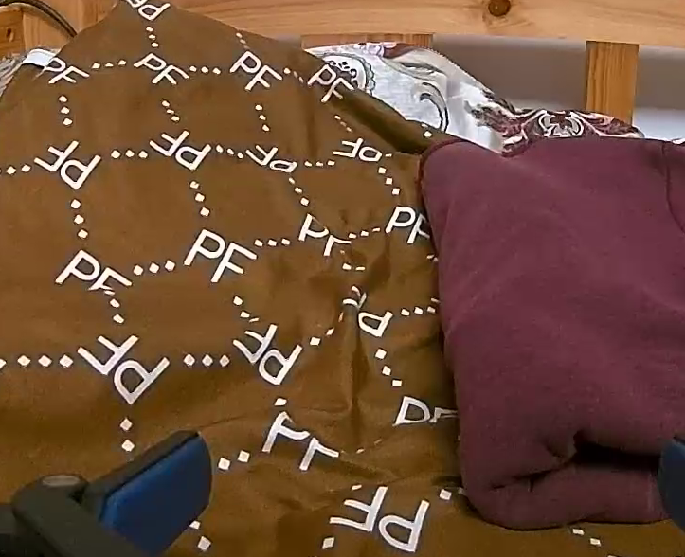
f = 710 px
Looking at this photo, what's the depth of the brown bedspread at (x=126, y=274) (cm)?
34.1cm.
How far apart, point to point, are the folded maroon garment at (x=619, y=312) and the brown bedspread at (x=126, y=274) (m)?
0.231m.
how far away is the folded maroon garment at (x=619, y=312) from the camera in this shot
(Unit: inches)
10.6in.
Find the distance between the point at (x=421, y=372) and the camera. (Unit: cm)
34.2cm.
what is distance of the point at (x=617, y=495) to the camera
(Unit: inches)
9.8in.
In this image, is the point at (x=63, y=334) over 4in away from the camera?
Yes.
